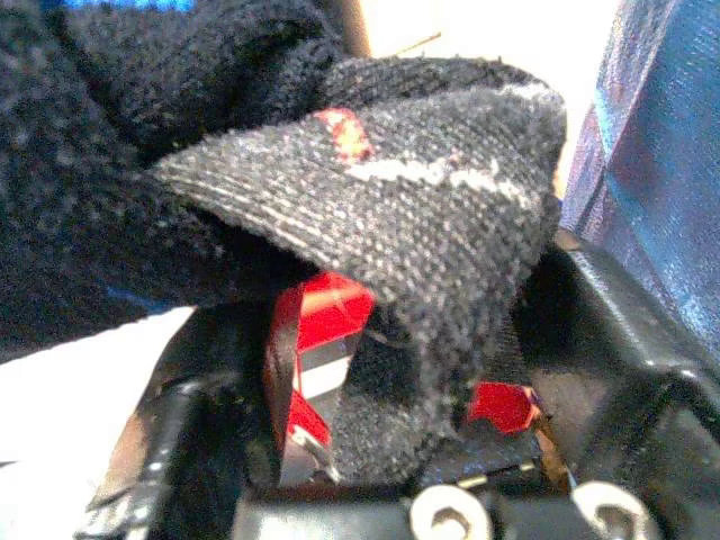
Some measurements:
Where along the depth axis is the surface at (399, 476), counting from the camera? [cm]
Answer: 6.6 centimetres
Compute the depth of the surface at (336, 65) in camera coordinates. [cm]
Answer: 6.3 centimetres
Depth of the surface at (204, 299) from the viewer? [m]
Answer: 0.059 metres
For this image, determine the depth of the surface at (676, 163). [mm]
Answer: 190 millimetres
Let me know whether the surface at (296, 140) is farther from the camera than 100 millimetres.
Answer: no
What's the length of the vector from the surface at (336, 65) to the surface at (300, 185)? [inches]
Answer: 0.8 inches
